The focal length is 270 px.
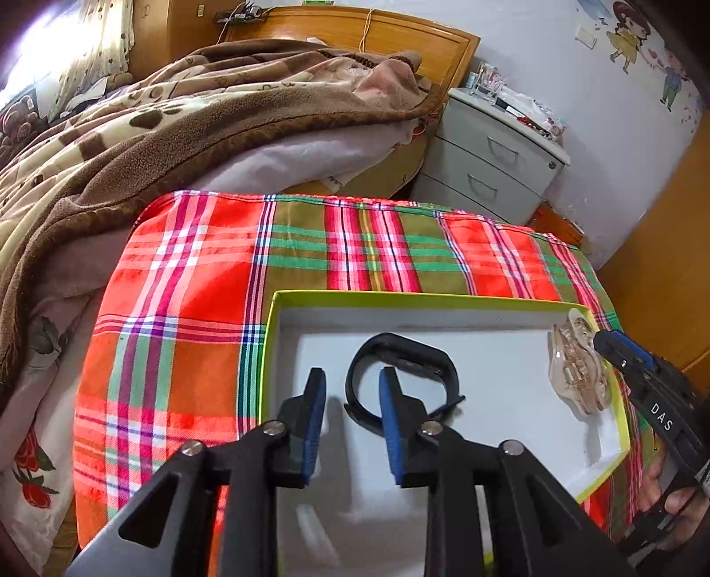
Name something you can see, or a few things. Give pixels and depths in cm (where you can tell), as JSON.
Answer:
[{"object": "black wristband", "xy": [415, 351], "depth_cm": 14.8}, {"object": "plaid cloth", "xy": [187, 311], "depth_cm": 14.5}, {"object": "brown blanket", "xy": [133, 133]}]

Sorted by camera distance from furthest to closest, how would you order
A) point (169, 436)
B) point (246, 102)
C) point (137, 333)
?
point (246, 102) > point (137, 333) > point (169, 436)

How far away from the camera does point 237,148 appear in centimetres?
29.7

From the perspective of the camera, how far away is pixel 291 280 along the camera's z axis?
0.580ft

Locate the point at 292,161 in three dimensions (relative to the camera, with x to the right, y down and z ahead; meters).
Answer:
(-0.086, -0.210, 0.353)

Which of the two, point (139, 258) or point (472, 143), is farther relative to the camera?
point (472, 143)

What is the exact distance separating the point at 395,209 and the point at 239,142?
0.778 ft

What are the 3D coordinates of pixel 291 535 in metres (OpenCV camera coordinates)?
(-0.029, 0.112, 0.095)

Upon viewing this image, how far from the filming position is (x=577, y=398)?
15.7 centimetres

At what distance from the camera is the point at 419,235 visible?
0.227 metres

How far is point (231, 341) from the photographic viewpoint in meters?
0.146

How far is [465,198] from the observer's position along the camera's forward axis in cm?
76.9

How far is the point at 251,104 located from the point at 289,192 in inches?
6.40

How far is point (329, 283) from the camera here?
18.4 centimetres

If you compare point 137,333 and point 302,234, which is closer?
point 137,333

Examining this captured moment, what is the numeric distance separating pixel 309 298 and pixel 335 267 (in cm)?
5.3

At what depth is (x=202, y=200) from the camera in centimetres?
19.1
